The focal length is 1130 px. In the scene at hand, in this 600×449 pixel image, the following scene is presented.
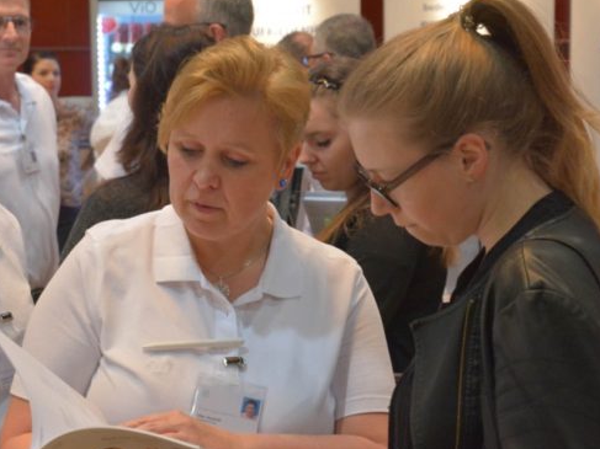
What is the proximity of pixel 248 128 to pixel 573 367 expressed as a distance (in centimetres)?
78

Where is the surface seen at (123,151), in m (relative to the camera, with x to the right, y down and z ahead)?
(-0.40, -0.16, 2.55)

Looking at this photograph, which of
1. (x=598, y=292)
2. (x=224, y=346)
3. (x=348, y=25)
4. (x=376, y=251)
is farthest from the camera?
(x=348, y=25)

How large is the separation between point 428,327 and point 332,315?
0.49 m

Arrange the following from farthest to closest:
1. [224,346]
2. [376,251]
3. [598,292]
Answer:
[376,251] > [224,346] > [598,292]

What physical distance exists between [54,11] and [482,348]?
9.83 m

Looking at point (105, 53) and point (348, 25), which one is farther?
point (105, 53)

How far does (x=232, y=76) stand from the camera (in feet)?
5.79

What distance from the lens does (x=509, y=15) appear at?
4.45 feet

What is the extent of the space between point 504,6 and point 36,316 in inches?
34.7

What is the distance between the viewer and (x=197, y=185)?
178 cm

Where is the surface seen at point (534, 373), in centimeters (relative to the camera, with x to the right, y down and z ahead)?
(24, 15, 117)

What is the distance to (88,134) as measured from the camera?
667 cm

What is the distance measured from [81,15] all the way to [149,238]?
907 centimetres

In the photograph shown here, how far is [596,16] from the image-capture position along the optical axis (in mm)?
9007

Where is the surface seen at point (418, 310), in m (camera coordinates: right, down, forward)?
(0.26, 0.19, 2.50)

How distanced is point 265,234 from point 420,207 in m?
0.60

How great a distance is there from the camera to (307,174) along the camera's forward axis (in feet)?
11.5

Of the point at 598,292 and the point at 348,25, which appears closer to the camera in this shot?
the point at 598,292

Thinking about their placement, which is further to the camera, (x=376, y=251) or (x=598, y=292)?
(x=376, y=251)

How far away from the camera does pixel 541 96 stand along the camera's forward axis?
1354 mm

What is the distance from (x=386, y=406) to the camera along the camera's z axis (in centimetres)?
182

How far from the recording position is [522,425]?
1.17 m
